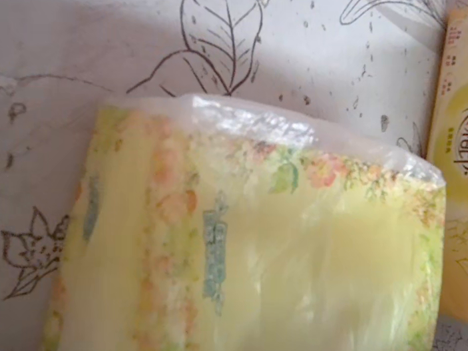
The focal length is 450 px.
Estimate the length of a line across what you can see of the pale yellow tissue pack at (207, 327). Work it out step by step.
True size: about 9.2 cm
Edge pixels: (48, 312), (429, 350)
Size in the image = sqrt((429 - 48)^2 + (350 - 312)^2) = 383 px
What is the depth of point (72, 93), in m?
0.107
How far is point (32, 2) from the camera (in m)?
0.102
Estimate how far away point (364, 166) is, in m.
0.105
